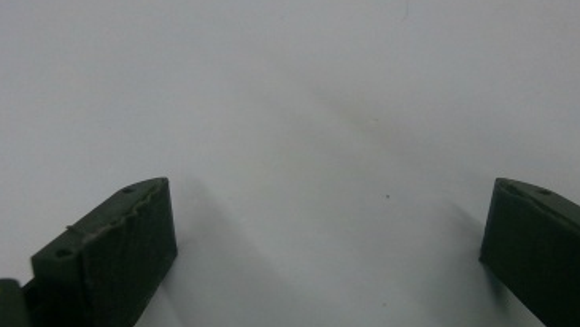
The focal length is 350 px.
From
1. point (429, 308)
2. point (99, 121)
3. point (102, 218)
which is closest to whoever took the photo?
point (102, 218)

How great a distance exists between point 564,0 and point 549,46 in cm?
2.9

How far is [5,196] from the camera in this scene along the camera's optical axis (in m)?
0.14

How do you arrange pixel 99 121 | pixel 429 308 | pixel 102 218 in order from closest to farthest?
pixel 102 218, pixel 429 308, pixel 99 121

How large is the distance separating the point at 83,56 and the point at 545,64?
0.684ft

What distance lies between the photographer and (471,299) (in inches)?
4.74

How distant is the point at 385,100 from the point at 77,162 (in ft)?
0.43

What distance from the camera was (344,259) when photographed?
12.7 cm

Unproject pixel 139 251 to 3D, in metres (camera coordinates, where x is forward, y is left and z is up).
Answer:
(0.082, 0.036, -0.021)

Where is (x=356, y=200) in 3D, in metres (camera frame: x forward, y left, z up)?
(0.133, -0.026, -0.014)

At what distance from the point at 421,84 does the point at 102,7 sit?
15.6cm

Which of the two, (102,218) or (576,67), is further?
(576,67)

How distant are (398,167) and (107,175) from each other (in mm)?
118

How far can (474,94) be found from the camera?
14.6cm

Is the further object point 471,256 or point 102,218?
point 471,256

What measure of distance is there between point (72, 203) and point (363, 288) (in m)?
0.12

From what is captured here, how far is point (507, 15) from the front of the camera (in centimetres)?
15.9

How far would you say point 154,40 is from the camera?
16.2 cm

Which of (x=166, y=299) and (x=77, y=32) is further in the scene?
(x=77, y=32)

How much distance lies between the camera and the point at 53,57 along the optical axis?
0.16 metres

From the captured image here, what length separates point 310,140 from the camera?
0.14 m

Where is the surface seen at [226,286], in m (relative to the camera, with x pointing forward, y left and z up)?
(0.125, 0.023, -0.045)

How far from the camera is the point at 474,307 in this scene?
0.392 ft
